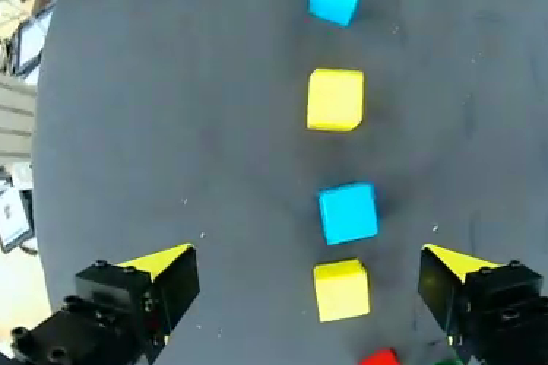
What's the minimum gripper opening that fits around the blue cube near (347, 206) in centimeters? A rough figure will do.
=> 3 centimetres
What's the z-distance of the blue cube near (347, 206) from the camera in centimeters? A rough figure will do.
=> 18 centimetres
